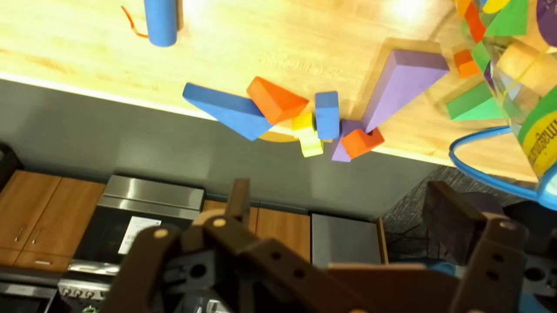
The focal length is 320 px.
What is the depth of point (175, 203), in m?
2.480
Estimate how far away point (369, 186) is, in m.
2.294
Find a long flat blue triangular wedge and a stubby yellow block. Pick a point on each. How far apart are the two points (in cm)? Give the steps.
Long flat blue triangular wedge: at (230, 110), depth ≈ 51.3 cm
Stubby yellow block: at (309, 141), depth ≈ 56.2 cm
Offset in the image plane ≈ 14.0 cm
Depth offset = 56.2 − 51.3 = 4.9 cm
Total distance = √(offset in the image plane² + depth offset²) = √(14.0² + 4.9²) = 14.8 cm
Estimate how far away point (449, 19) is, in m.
0.412
